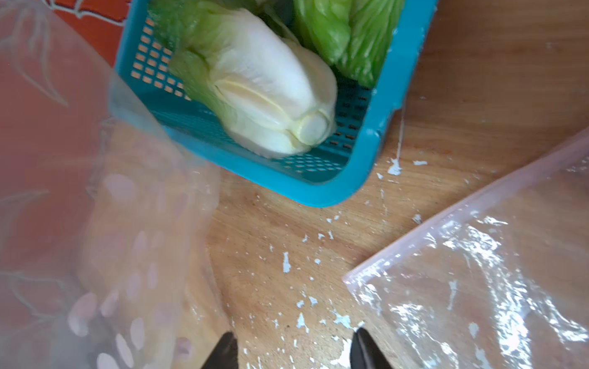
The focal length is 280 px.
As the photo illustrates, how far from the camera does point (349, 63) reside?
0.699ft

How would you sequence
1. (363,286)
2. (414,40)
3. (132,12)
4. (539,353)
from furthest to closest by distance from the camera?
1. (132,12)
2. (363,286)
3. (539,353)
4. (414,40)

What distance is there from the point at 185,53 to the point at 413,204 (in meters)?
0.23

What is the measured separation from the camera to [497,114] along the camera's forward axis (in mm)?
206

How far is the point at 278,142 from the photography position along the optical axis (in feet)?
0.64

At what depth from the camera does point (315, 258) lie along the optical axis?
10.90 inches

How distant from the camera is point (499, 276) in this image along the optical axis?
0.19m

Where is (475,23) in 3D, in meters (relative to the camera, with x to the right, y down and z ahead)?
(0.144, -0.119, 0.222)

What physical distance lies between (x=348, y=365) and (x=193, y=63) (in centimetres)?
27.5

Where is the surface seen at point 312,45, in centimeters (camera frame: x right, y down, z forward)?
(1.4, -10.2, 22.1)

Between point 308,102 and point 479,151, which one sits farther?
point 479,151

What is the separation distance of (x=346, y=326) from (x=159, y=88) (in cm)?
35.1

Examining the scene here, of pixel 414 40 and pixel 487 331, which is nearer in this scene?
pixel 414 40

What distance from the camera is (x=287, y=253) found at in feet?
0.97

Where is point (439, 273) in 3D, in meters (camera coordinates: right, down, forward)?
(0.111, 0.064, 0.213)

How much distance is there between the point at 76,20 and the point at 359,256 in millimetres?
652

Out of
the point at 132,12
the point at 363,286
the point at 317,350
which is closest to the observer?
the point at 363,286

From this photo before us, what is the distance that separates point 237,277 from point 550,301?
280 mm

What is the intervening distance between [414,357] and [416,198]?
0.12 meters

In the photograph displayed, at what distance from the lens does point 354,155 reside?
0.15m

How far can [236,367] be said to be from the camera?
94mm

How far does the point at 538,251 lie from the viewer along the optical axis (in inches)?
7.21

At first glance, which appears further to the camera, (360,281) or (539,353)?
(360,281)
